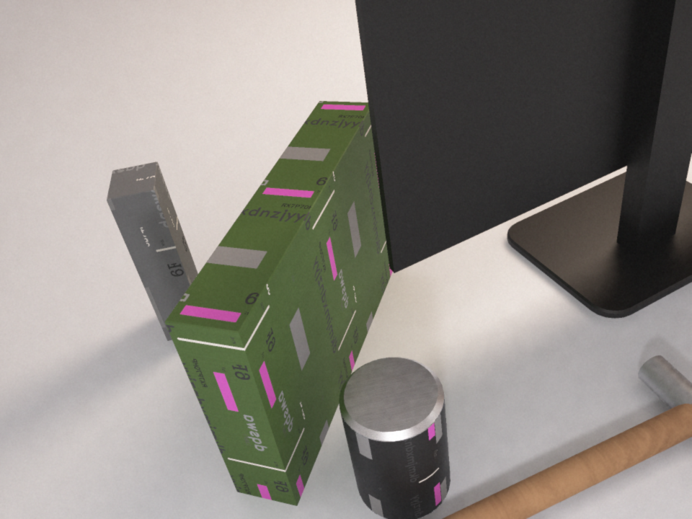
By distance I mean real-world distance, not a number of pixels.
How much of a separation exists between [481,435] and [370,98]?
0.29m

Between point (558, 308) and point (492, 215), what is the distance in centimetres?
13.2

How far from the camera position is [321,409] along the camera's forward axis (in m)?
0.59

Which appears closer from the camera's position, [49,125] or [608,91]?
[608,91]

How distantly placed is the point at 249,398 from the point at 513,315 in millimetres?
311

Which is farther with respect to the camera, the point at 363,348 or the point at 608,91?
the point at 363,348

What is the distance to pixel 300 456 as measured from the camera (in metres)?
0.55

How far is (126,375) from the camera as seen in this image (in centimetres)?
69.3

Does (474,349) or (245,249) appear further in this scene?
(474,349)

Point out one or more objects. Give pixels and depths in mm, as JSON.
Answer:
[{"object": "box", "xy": [152, 236], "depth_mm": 639}]

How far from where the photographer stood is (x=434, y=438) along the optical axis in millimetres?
483

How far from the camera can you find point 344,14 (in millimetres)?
1346

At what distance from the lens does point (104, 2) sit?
160.3 cm

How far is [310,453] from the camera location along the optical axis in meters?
0.57

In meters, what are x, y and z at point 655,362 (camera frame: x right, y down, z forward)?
(0.257, 0.085, 0.584)

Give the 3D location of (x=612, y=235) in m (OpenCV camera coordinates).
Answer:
(0.279, -0.025, 0.738)

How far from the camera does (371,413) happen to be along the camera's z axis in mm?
480

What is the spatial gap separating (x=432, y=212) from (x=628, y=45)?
215 millimetres
